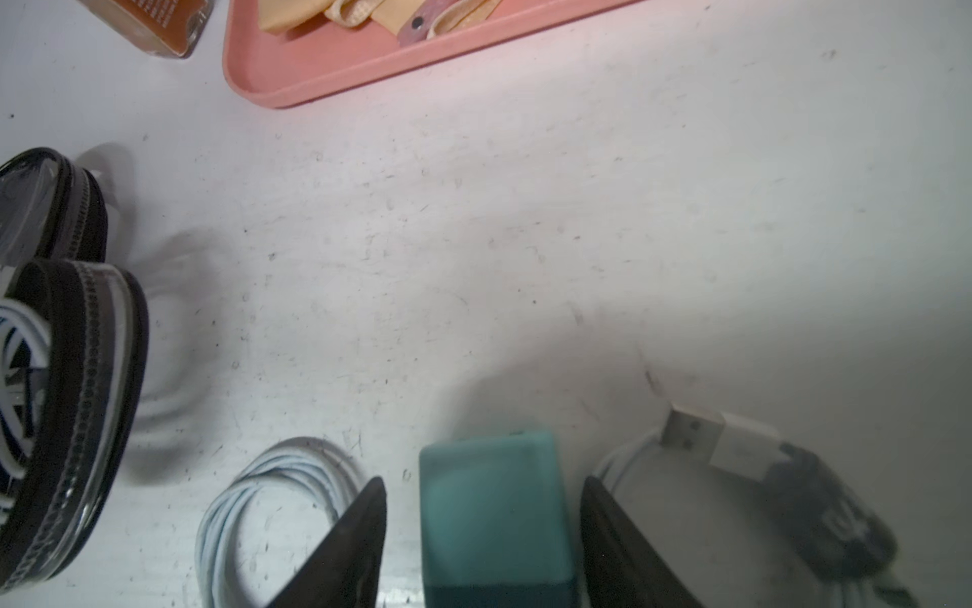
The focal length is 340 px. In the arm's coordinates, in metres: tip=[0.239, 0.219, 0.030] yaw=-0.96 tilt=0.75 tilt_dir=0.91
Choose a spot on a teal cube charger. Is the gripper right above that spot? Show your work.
Teal cube charger: pixel (497, 554)
Where the gripper would land: (484, 494)
Gap right in the image: about 0.008 m
Gap up in the image: about -0.006 m
Image right, in the arm's axes = (cos(yaw), sin(yaw)) = (cos(-0.96), sin(-0.96)) = (0.574, -0.819)
Image up, in the arm's axes = (-sin(yaw), cos(yaw)) = (0.819, 0.574)
Move = gap right * image right + gap up * image up = 0.008 * (0.574, -0.819) + (-0.006) * (0.819, 0.574) = (0.000, -0.010) m
Target = tip + move = (0.239, 0.219) + (0.000, -0.010) = (0.239, 0.209) m
Distance to move = sqrt(0.000^2 + (-0.010)^2) = 0.010 m
Lined up (within 0.02 m)? 0.010 < 0.02, so yes
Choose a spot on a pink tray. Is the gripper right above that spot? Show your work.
Pink tray: pixel (298, 66)
Where the gripper would land: (484, 494)
Gap right in the image: about -0.106 m
Gap up in the image: about 0.179 m
Image right, in the arm's axes = (cos(yaw), sin(yaw)) = (cos(-0.96), sin(-0.96)) = (0.574, -0.819)
Image up, in the arm's axes = (-sin(yaw), cos(yaw)) = (0.819, 0.574)
Move = gap right * image right + gap up * image up = -0.106 * (0.574, -0.819) + 0.179 * (0.819, 0.574) = (0.086, 0.190) m
Target = tip + move = (0.239, 0.219) + (0.086, 0.190) = (0.325, 0.409) m
Distance to move = sqrt(0.086^2 + 0.190^2) = 0.209 m
Lined up (within 0.02 m)? 0.209 >= 0.02, so no
